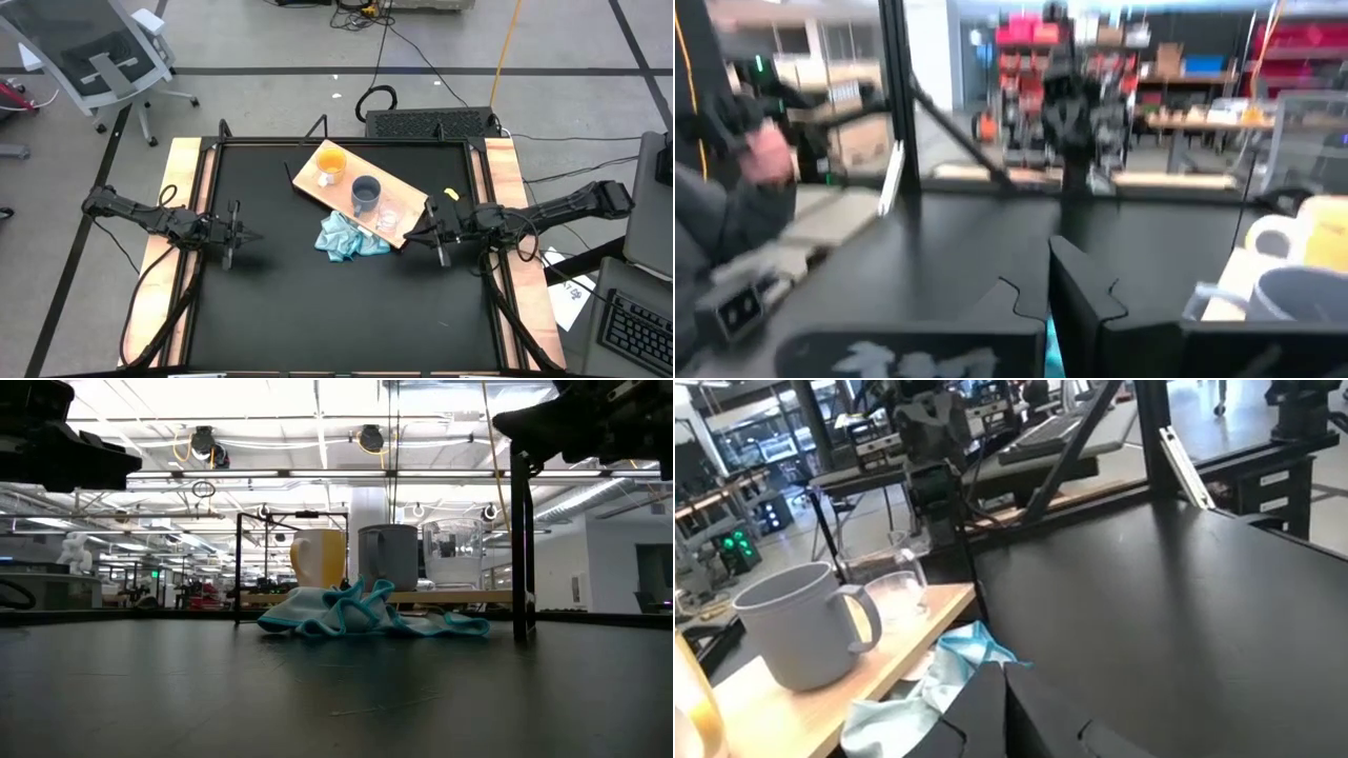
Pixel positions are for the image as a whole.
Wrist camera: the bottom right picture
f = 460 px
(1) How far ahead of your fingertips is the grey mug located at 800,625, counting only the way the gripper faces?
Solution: Something like 0.24 meters.
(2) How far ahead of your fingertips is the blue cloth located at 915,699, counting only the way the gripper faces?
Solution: Something like 0.23 meters.
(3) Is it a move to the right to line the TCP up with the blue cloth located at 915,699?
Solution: No.
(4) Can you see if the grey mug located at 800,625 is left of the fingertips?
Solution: Yes.
